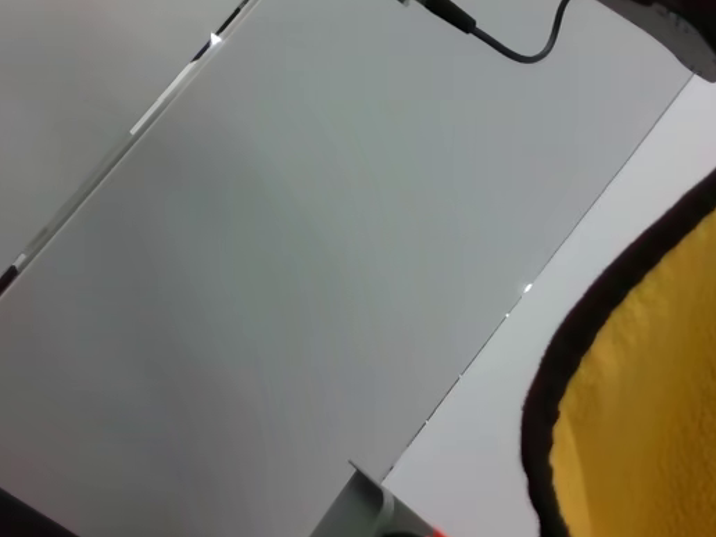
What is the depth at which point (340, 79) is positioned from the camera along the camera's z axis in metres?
0.727

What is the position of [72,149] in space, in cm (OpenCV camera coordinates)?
(-21.1, -8.9, 62.5)

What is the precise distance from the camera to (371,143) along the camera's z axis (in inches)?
29.54

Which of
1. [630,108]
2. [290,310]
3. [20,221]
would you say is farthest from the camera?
[630,108]

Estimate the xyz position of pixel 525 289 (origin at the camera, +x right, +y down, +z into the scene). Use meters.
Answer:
(0.168, 0.021, 0.843)

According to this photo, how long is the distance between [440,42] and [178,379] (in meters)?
0.381

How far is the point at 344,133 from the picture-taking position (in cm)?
73.6

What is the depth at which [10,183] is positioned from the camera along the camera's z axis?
0.605 m

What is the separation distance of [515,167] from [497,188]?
2.9 cm

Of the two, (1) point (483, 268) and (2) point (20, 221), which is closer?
(2) point (20, 221)

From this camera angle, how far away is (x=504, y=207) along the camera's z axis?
0.831 m

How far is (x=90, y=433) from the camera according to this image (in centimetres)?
65.5

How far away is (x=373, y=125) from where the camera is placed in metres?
0.748

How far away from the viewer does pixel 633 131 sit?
2.937 feet

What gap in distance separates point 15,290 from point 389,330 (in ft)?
1.079

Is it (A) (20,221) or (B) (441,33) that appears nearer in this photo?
(A) (20,221)

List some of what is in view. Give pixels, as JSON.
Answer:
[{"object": "yellow towel", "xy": [691, 437]}]

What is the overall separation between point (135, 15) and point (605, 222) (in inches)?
18.95
